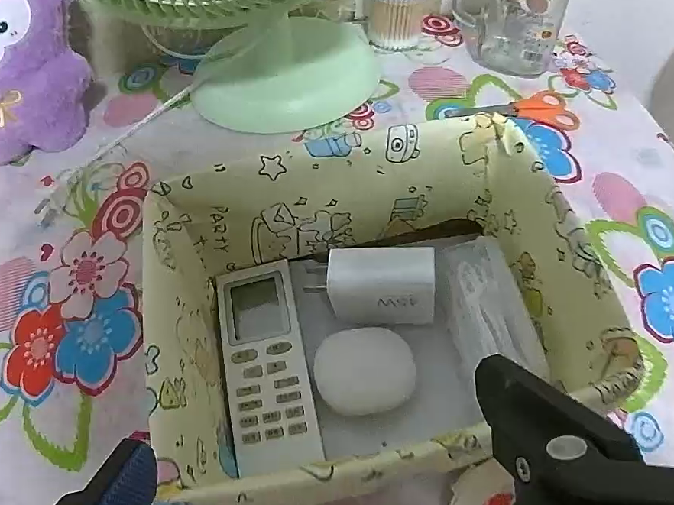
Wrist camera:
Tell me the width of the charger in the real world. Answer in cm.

Approximately 5.6 centimeters.

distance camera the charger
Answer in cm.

Approximately 23.9 centimeters.

